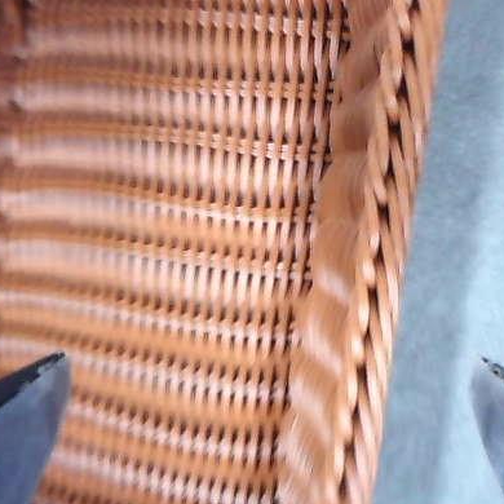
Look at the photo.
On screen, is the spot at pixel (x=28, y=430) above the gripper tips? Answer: no
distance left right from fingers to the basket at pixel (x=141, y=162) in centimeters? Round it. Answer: 5 left
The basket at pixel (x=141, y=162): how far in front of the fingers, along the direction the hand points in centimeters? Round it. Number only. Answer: 11
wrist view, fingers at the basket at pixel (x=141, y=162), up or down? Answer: up
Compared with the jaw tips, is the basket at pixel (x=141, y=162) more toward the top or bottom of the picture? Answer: top
